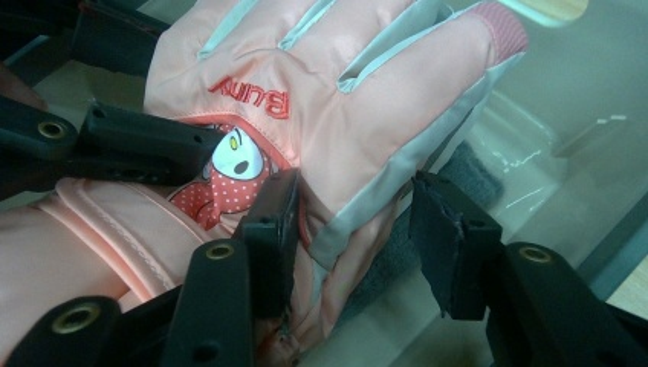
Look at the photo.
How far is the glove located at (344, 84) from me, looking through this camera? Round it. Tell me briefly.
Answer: Maybe 8 cm.
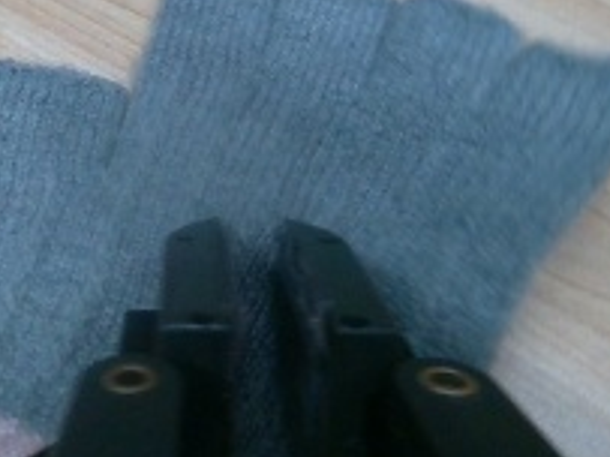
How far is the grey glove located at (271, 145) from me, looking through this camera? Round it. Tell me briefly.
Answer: Maybe 11 cm.
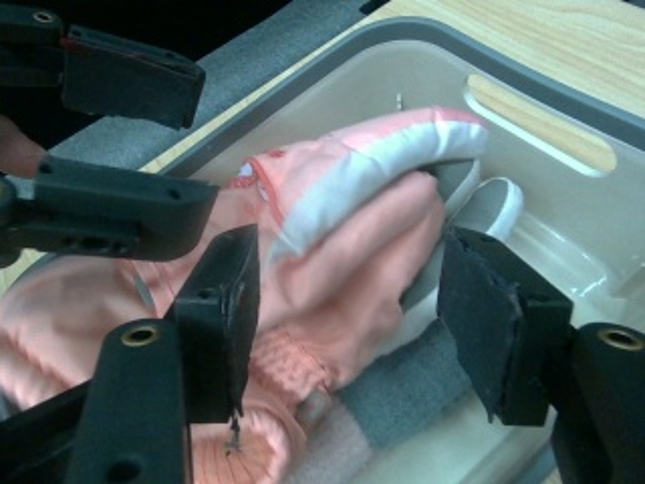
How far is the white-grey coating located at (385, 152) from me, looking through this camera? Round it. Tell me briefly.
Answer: Maybe 16 cm.
